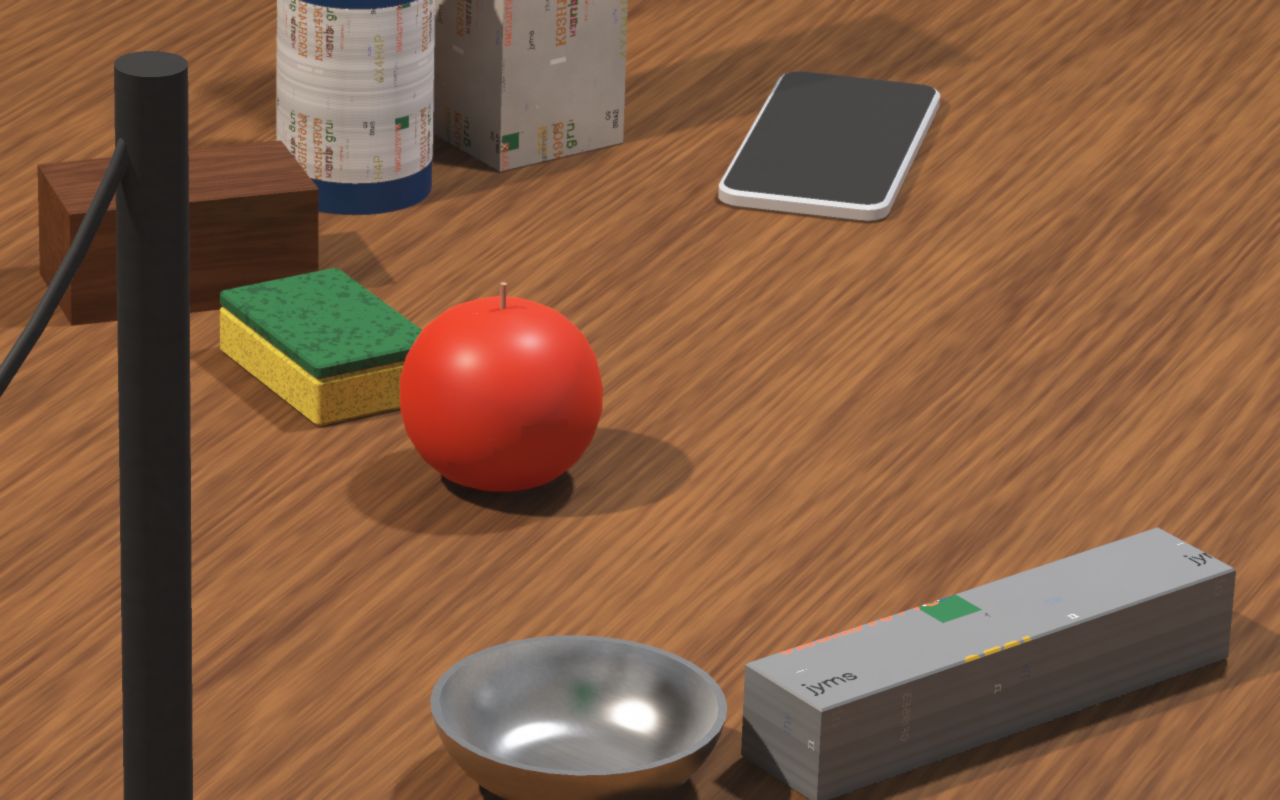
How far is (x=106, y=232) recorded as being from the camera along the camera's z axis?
6.567ft

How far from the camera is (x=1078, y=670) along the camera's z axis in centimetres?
172.6

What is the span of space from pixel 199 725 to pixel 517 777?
13.9 cm

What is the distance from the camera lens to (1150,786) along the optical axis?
168.7 centimetres

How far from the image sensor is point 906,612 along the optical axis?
1.72m

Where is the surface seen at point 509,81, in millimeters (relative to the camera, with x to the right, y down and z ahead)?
(-58, -141, 2166)

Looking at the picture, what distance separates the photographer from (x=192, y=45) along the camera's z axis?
231.6cm

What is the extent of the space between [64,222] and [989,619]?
48.3cm

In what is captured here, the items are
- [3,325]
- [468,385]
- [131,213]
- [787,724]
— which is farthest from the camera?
[3,325]

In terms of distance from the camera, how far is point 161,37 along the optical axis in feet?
7.62

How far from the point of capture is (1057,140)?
2.24 metres

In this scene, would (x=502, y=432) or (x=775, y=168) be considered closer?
(x=502, y=432)

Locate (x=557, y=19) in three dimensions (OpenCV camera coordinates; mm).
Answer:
(-37, -168, 2169)

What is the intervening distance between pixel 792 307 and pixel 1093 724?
1.229 ft

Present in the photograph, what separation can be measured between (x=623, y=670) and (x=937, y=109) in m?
0.62

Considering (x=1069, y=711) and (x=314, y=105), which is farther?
(x=314, y=105)

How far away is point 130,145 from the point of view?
1382 millimetres
